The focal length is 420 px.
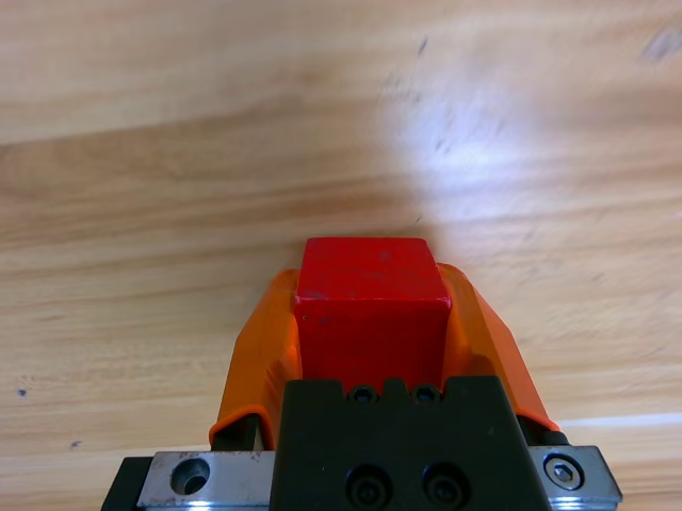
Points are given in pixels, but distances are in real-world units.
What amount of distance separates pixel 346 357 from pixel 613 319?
0.110 metres

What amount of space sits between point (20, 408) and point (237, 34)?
0.605 feet

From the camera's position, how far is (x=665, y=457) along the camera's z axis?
18.7cm

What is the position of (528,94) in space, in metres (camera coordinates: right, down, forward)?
(0.057, -0.050, 0.125)

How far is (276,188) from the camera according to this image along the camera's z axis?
0.140 meters

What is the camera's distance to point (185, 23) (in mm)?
120

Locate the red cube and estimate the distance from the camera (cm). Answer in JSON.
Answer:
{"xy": [371, 308], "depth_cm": 11.1}

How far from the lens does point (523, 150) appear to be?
13.2cm

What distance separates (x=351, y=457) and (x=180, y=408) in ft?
0.476

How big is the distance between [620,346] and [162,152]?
184 millimetres

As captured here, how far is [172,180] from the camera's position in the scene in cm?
13.9

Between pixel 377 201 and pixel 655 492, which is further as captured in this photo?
pixel 655 492

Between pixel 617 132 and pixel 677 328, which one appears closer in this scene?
pixel 617 132

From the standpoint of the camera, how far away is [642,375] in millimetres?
168

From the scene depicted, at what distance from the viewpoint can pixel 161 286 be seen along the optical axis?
0.513 ft

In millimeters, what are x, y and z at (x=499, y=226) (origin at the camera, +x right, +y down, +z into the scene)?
(54, -11, 143)

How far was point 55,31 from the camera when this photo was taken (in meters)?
0.121

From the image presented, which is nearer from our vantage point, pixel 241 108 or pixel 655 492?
pixel 241 108
